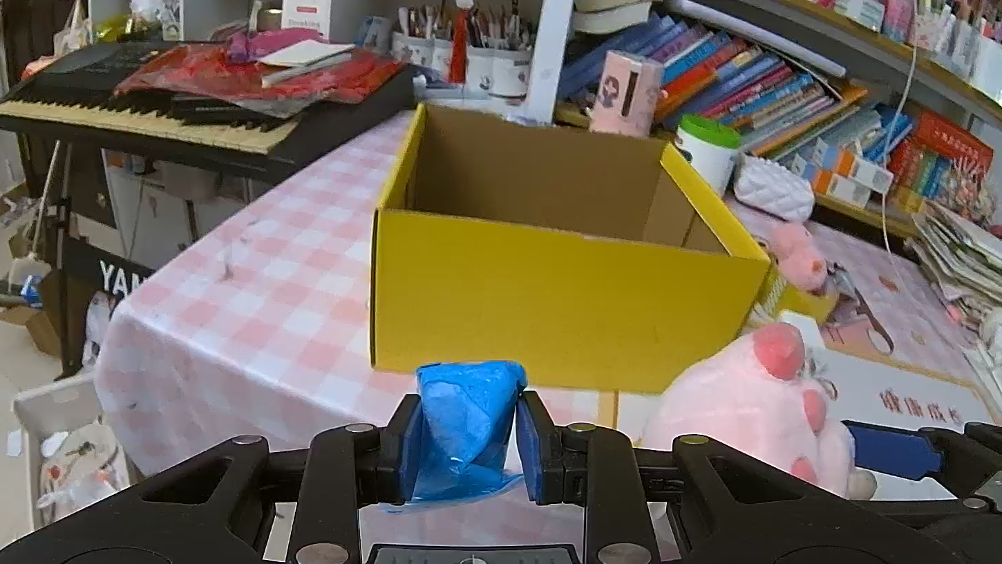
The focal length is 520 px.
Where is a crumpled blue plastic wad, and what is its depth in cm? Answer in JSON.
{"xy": [466, 426], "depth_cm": 13.5}
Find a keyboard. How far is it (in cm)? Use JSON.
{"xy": [149, 108], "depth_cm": 65.7}
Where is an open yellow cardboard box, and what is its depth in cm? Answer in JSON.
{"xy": [557, 294], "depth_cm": 29.7}
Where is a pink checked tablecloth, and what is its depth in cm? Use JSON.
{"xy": [252, 307], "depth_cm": 35.9}
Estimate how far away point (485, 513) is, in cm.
30.1
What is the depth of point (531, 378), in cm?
33.9
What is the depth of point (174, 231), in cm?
116.2
